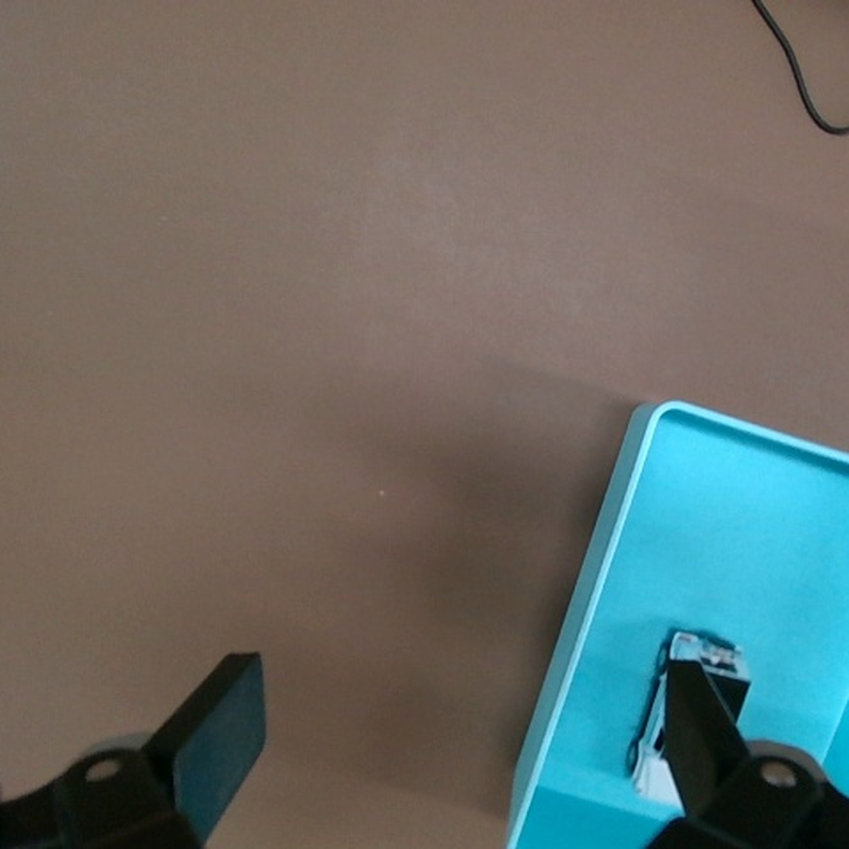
tool tip to the bin @ [777, 531] (millimeters)	382
